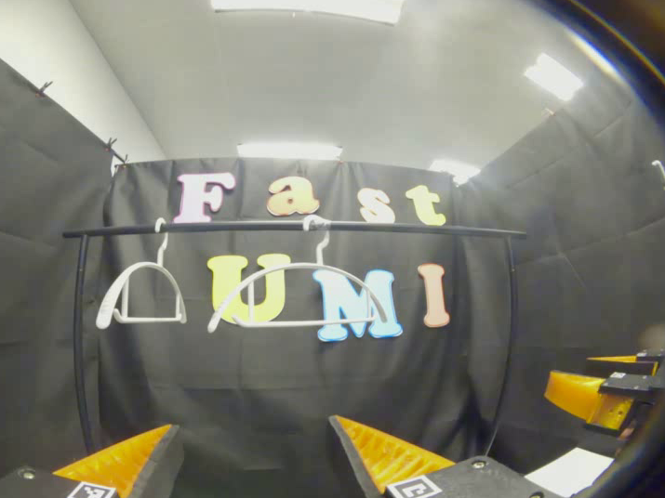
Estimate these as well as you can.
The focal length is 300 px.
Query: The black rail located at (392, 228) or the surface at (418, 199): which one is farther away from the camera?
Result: The surface at (418, 199)
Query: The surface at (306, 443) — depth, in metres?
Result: Approximately 0.766 m
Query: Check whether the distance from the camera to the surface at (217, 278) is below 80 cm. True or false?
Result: False
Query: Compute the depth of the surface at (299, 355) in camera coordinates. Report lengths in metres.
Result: Approximately 0.915 m
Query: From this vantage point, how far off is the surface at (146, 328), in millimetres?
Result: Approximately 849 mm
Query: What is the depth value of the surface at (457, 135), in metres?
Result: Approximately 2.665 m
